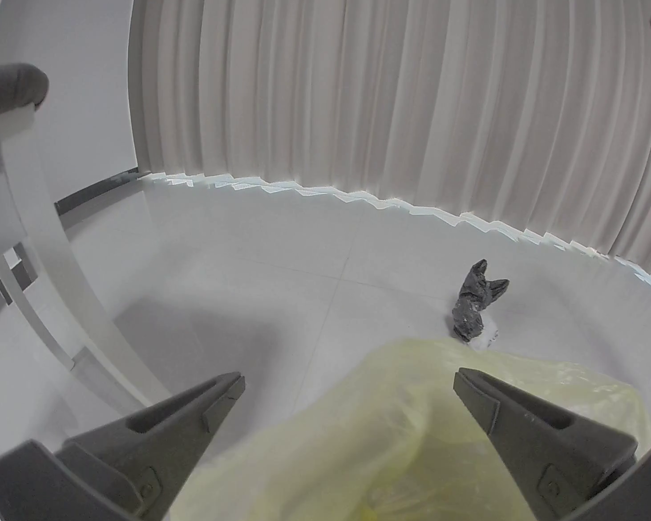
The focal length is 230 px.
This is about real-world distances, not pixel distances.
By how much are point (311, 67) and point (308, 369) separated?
4.027 ft

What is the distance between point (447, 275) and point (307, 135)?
0.939 m

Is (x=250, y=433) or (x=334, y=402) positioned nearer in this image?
(x=250, y=433)

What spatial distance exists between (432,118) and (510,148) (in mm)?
407

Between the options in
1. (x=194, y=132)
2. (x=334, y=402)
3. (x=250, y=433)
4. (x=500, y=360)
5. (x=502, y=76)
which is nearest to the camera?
(x=250, y=433)

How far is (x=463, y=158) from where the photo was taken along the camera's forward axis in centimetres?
94.1

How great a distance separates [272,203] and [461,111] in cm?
100.5

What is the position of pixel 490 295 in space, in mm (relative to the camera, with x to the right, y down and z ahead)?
(320, 69, 382)

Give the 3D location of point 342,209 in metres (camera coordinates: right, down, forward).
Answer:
(0.080, -0.242, 1.071)

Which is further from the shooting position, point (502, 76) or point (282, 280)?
point (502, 76)

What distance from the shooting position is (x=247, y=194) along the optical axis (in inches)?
47.15

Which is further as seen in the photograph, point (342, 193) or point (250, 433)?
point (342, 193)

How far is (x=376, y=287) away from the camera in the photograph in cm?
61.1

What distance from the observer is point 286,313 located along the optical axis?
20.37 inches

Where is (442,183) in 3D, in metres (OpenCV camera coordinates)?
(0.591, -0.393, 1.052)

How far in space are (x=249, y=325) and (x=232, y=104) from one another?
1.227 m

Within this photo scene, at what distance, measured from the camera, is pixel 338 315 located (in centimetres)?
51.9

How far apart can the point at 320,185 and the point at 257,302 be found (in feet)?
2.917

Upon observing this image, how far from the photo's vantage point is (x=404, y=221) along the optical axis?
100.3 cm

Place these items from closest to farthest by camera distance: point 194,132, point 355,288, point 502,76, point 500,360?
1. point 500,360
2. point 355,288
3. point 502,76
4. point 194,132

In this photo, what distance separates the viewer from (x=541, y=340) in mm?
444

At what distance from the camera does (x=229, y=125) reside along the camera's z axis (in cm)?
115.8

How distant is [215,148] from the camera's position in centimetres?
126.8
